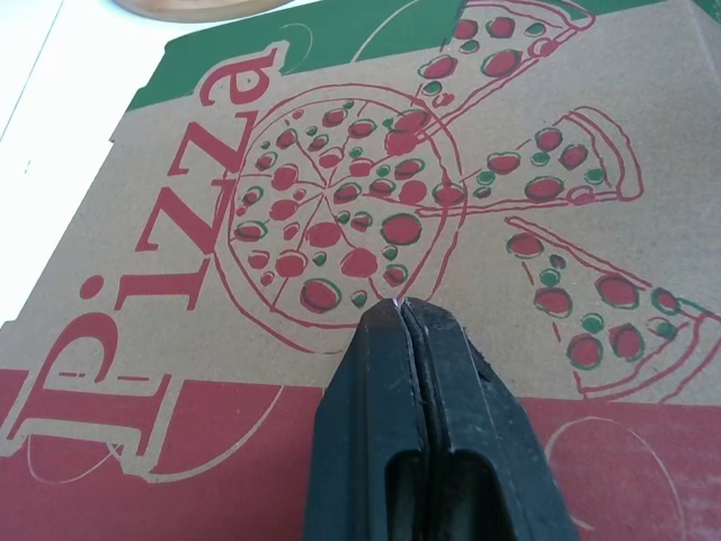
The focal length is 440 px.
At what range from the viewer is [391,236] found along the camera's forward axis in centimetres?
11.9

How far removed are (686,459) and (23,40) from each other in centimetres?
36.5

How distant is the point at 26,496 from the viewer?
0.112 meters

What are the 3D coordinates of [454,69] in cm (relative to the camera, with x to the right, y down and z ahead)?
(3.1, -6.6, 14.4)

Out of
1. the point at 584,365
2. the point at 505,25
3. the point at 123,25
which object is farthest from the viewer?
the point at 123,25

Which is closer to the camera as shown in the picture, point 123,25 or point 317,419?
point 317,419

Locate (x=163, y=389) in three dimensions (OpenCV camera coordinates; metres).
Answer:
(-0.052, 0.031, 0.116)

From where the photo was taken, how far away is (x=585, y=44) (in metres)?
0.132

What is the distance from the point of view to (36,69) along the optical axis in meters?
0.255

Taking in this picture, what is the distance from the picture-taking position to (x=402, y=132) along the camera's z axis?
0.137 metres

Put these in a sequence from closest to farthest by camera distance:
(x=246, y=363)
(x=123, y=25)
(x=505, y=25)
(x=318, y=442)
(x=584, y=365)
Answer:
(x=318, y=442), (x=584, y=365), (x=246, y=363), (x=505, y=25), (x=123, y=25)

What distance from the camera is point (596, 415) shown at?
0.271ft

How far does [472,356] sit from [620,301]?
0.126ft

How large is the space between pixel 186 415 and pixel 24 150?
0.188 meters

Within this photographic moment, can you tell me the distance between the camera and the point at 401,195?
125 millimetres

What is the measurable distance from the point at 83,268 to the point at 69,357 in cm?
3.4

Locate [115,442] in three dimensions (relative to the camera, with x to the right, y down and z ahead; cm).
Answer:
(-6.2, 4.3, 11.2)

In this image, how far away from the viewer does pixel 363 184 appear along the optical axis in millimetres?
132

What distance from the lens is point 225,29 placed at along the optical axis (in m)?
0.204

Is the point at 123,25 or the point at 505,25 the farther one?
the point at 123,25

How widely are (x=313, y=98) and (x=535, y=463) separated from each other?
139 millimetres

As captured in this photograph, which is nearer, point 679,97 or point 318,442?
point 318,442

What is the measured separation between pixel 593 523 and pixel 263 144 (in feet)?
0.457
